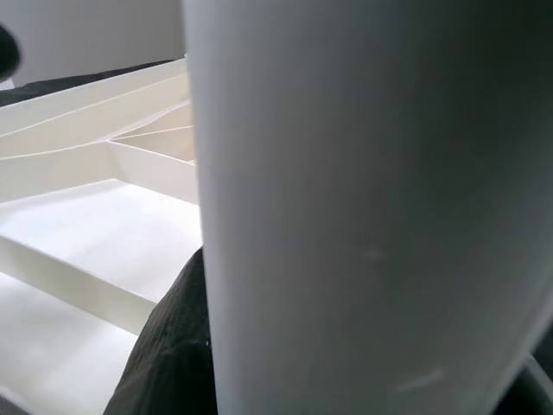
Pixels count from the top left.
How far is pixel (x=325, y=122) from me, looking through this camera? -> Pixel (x=325, y=122) lies at roughly 45 millimetres from the camera.
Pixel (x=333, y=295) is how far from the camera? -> The distance between the lens and pixel (x=333, y=295) is 53 millimetres.
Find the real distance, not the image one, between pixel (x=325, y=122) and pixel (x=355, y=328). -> The segment joining pixel (x=325, y=122) and pixel (x=355, y=328) has a length of 33 millimetres.
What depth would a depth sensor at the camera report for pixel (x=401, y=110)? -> Seen from the camera, pixel (x=401, y=110) lies at a depth of 42 millimetres.
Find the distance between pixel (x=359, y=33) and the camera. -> Looking through the camera, pixel (x=359, y=33) is about 40 millimetres away.
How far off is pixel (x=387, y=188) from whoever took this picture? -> As far as I can tell, pixel (x=387, y=188) is 46 millimetres from the camera.
